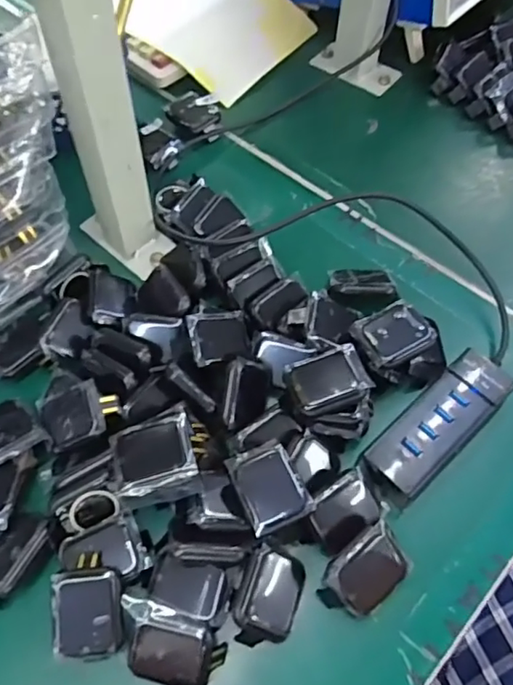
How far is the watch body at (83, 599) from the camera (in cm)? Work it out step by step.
Endpoints: (90, 553), (90, 659)
Real size: about 5.6 cm
Size in pixels = 659 - 553 = 106 px
Focal length: about 580 px
Distance from the camera = focal length * real size / size in pixels = 580 * 5.6 / 106 = 30.6 cm
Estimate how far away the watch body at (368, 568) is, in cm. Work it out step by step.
Endpoints: (324, 604), (395, 539)
Real size: about 5.2 cm
Size in pixels = sqrt((395 - 324)^2 + (604 - 539)^2) = 96 px
Distance from the camera = focal length * real size / size in pixels = 580 * 5.2 / 96 = 31.4 cm
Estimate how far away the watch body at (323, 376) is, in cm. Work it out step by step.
Endpoints: (289, 396), (364, 368)
Real size: about 4.8 cm
Size in pixels = sqrt((364 - 289)^2 + (396 - 368)^2) = 80 px
Distance from the camera = focal length * real size / size in pixels = 580 * 4.8 / 80 = 34.8 cm
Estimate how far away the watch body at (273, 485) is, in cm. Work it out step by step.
Endpoints: (249, 451), (287, 525)
Real size: about 4.7 cm
Size in pixels = sqrt((287 - 249)^2 + (525 - 451)^2) = 83 px
Distance from the camera = focal length * real size / size in pixels = 580 * 4.7 / 83 = 32.8 cm
